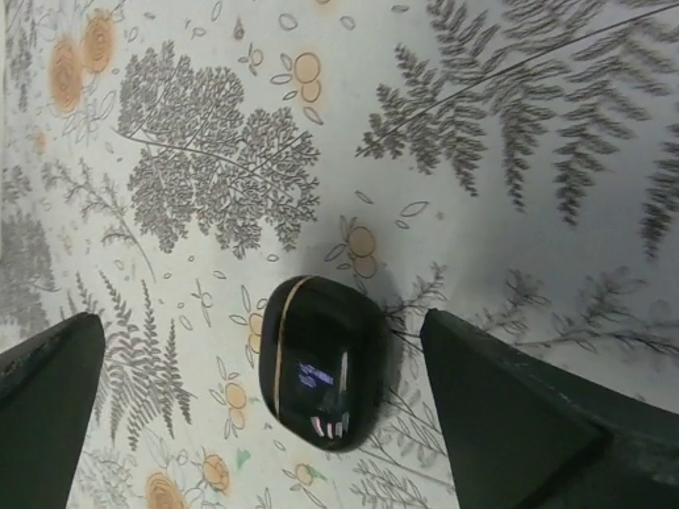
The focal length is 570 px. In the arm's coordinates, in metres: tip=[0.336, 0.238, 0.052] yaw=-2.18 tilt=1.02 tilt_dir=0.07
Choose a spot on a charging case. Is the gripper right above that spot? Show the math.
Charging case: pixel (323, 362)
Where the gripper would land: (328, 307)
Error right in the picture ≈ 0.001 m
Error up in the picture ≈ -0.016 m
Picture right, in the arm's axes = (cos(yaw), sin(yaw)) = (cos(-2.18), sin(-2.18)) = (-0.572, -0.820)
Picture up, in the arm's axes = (-sin(yaw), cos(yaw)) = (0.820, -0.572)
Move = error right · picture right + error up · picture up = 0.001 · (-0.572, -0.820) + (-0.016) · (0.820, -0.572) = (-0.014, 0.008) m
Goal = tip + move = (0.336, 0.238) + (-0.014, 0.008) = (0.322, 0.246) m
Length of the move = √((-0.014)² + 0.008²) = 0.016 m
Lined up (within 0.02 m)? 0.016 < 0.02, so yes
